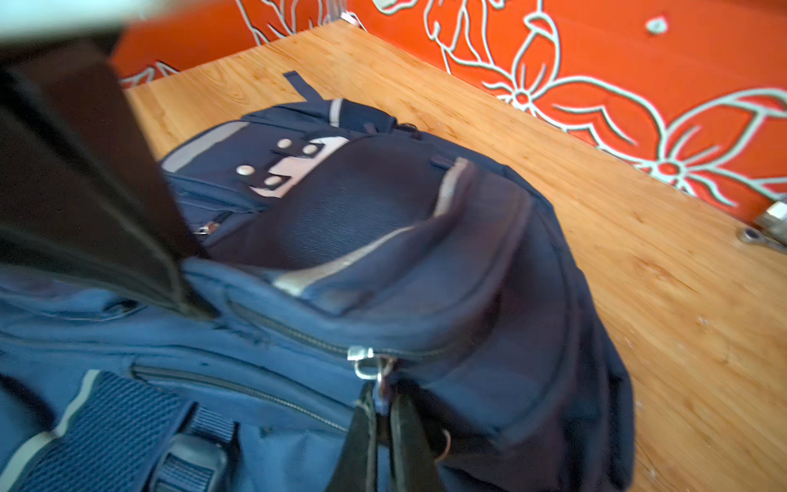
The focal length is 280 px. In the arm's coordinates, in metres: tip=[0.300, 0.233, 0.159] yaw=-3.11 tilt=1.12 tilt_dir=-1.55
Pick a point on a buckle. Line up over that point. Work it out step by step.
Buckle: at (195, 449)
Going straight down, the gripper lands at: (381, 394)
Offset right in the picture: about -0.091 m
Offset up in the picture: about -0.012 m
Picture right, in the arm's axes = (cos(yaw), sin(yaw)) = (cos(-3.11), sin(-3.11)) = (-1.000, -0.032)
Picture up, in the arm's axes = (-sin(yaw), cos(yaw)) = (0.032, -1.000)
Move = offset right * picture right + offset up * picture up = -0.091 * (-1.000, -0.032) + (-0.012) * (0.032, -1.000) = (0.091, 0.015) m
New position = tip + move = (0.300, 0.233) + (0.091, 0.015) = (0.391, 0.248) m
Length of the move = sqrt(0.091^2 + 0.015^2) = 0.092 m
Lined up already (within 0.02 m)? 0.092 >= 0.02, so no
